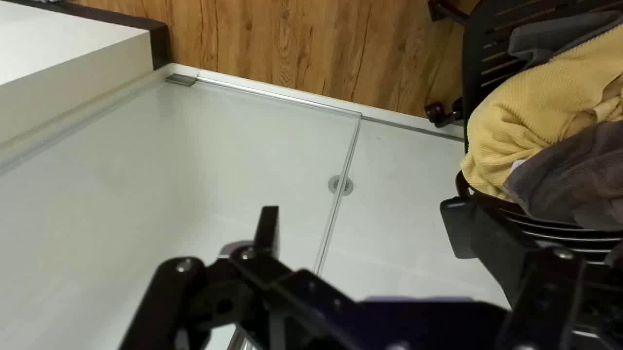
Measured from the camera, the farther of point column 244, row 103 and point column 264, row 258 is point column 244, row 103.
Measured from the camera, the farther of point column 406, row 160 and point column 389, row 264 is point column 406, row 160.
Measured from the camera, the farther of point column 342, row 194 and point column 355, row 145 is point column 355, row 145.
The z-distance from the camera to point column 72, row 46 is 103 cm.
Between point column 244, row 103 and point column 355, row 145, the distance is 45 cm.
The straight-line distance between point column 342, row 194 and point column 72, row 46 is 89 cm.
